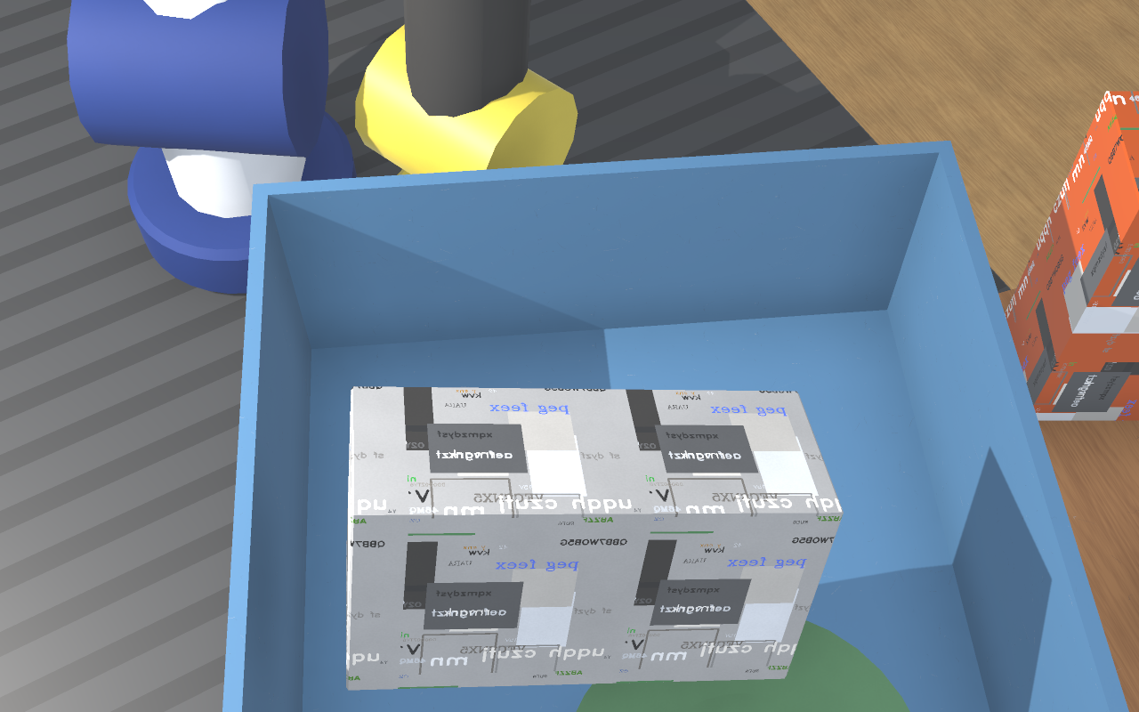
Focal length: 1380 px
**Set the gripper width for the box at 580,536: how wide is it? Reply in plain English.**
The box at 580,536: about 11.0 centimeters.

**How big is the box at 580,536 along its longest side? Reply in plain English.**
I'd guess 16.7 centimeters.

